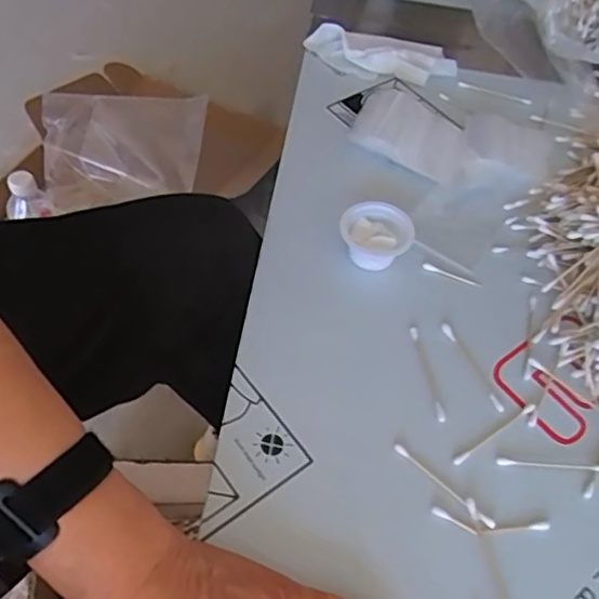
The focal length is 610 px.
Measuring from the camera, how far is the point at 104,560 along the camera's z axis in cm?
27.6

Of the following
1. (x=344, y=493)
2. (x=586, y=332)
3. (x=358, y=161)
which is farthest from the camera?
(x=358, y=161)

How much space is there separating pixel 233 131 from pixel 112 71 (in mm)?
260

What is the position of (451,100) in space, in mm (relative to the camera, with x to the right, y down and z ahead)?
(147, -193, 594)

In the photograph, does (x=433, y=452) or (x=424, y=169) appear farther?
(x=424, y=169)

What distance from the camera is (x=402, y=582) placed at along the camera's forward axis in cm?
34.1

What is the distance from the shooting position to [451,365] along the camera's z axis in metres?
0.423

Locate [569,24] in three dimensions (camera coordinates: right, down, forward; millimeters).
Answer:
(264, -269, 600)

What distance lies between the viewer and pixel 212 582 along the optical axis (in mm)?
304

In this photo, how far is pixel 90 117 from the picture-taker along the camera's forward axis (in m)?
1.031

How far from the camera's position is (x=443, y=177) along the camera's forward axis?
0.518 m

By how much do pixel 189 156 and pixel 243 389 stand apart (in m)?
0.682

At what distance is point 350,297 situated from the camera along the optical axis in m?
0.455

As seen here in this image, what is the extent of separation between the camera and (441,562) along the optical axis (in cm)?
34.6

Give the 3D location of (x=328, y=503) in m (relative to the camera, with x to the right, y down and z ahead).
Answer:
(0.017, 0.121, 0.365)

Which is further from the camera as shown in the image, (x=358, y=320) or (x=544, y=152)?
(x=544, y=152)

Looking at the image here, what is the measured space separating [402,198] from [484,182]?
0.238ft

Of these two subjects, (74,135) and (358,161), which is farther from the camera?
(74,135)

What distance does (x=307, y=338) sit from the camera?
0.432 m

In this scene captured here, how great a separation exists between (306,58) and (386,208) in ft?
0.779

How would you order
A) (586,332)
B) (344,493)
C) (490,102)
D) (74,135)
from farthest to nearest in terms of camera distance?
(74,135) → (490,102) → (586,332) → (344,493)

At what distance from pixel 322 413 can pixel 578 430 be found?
0.554 ft

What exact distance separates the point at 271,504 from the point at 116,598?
108 millimetres
